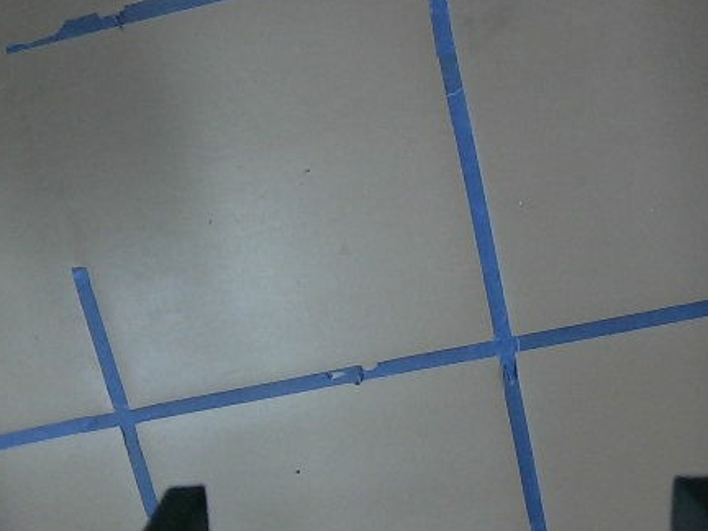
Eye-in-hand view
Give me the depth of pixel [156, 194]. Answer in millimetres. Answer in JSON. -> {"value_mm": 459}
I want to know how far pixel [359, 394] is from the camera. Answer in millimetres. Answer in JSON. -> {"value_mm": 481}
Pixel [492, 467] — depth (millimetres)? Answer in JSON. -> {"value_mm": 486}
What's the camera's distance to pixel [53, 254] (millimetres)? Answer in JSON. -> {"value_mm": 476}
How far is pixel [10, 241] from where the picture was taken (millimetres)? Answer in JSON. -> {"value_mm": 476}
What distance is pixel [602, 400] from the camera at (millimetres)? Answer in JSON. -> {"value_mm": 468}
